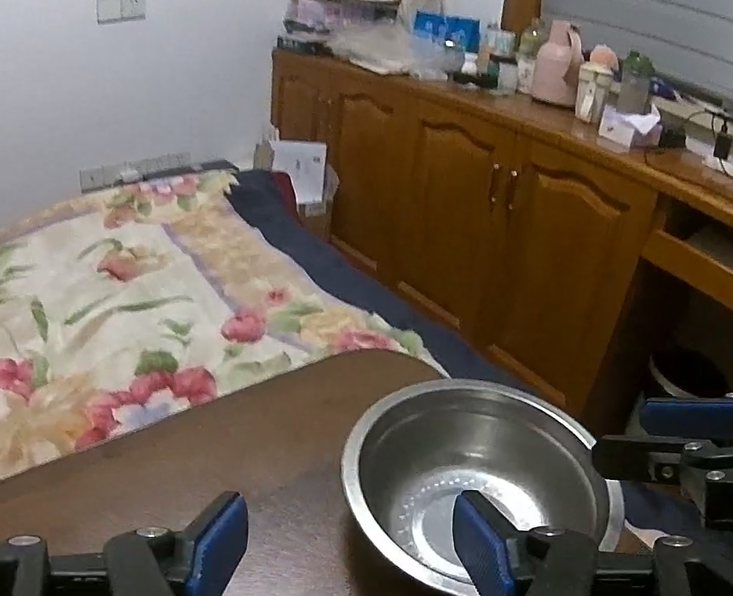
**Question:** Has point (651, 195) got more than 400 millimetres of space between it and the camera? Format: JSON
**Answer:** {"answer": true}

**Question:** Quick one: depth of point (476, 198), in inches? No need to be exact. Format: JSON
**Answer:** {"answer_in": 57}

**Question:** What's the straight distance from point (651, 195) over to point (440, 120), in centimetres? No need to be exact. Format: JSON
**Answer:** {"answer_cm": 62}

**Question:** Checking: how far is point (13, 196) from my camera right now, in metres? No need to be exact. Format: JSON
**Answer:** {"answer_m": 1.70}

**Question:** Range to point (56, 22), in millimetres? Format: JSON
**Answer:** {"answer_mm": 1534}

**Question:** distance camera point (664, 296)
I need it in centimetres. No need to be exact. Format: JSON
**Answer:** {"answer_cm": 124}

